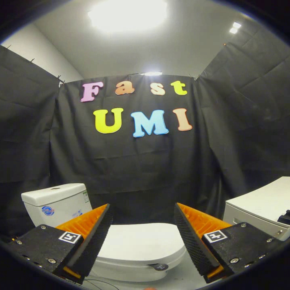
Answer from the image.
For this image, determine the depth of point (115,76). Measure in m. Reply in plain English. Maybe 1.63 m.
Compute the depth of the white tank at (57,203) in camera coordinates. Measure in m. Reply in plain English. Approximately 0.39 m.
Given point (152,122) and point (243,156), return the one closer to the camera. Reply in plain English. Point (243,156) is closer to the camera.
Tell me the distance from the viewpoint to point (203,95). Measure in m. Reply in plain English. It's about 1.43 m away.
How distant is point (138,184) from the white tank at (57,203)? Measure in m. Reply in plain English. It comes to 0.91 m.
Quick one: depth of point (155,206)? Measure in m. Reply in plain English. Estimated at 1.19 m.
